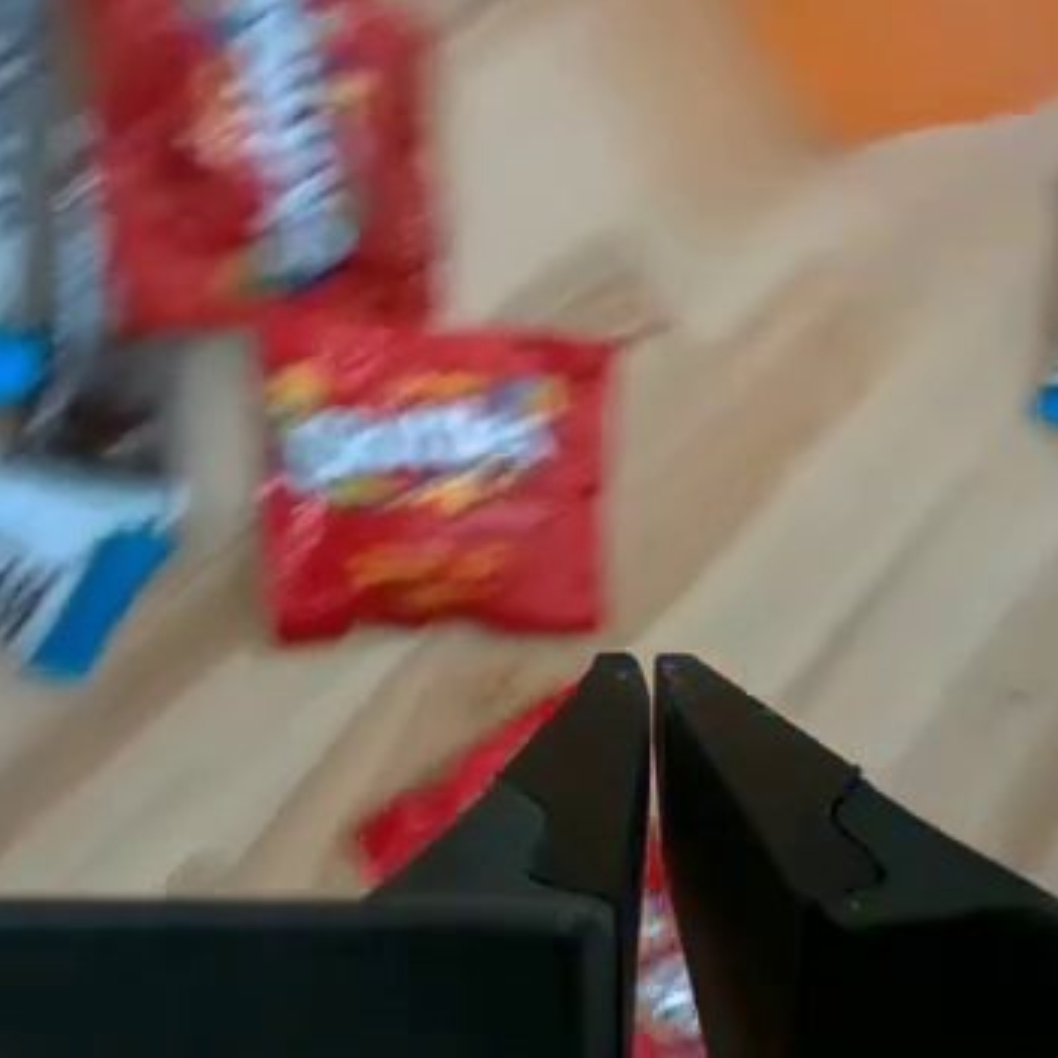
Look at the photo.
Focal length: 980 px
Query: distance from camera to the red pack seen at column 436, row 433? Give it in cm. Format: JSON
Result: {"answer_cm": 21.6}
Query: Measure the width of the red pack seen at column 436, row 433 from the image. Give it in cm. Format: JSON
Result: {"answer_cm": 7.7}
